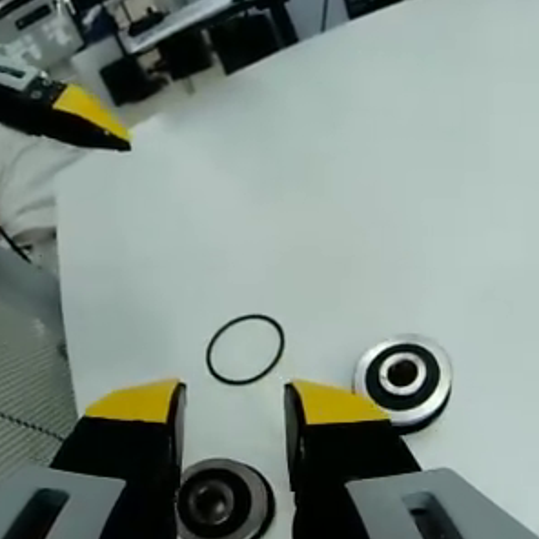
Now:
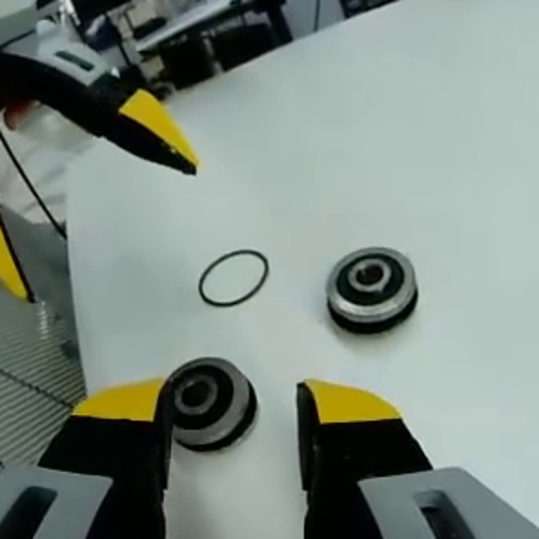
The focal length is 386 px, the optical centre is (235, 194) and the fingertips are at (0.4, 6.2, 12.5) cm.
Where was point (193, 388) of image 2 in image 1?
[207, 497]
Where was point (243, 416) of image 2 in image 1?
[261, 524]
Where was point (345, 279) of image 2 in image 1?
[375, 375]
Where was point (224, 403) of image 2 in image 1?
[242, 513]
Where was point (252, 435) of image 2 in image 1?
[269, 534]
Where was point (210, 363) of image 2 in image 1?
[222, 466]
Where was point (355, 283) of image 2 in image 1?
[388, 380]
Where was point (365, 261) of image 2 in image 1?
[397, 354]
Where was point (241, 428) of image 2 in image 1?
[259, 533]
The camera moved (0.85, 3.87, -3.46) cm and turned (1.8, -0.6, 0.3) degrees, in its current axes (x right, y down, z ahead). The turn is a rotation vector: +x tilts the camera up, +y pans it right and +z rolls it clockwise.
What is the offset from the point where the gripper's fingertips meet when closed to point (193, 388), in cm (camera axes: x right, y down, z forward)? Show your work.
Same point in image 1: (207, 497)
Lens distortion: too large to triangulate
Depth ≈ 14.7 cm
Right of the camera ≈ -1.8 cm
Down from the camera ≈ 8.2 cm
From the fingertips = (right, down, depth) - fingertips = (-1.8, 8.2, 14.7) - (0.4, 6.2, 12.5) = (-2.2, 2.0, 2.2) cm
Is that point where the fingertips would close? no
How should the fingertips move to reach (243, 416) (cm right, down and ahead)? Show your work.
Same point in image 1: (261, 524)
Lens distortion: too large to triangulate
Depth ≈ 13.5 cm
Right of the camera ≈ 0.3 cm
Down from the camera ≈ 8.8 cm
From the fingertips = (right, down, depth) - fingertips = (0.3, 8.8, 13.5) - (0.4, 6.2, 12.5) = (-0.1, 2.6, 1.0) cm
Is that point where the fingertips would close? no
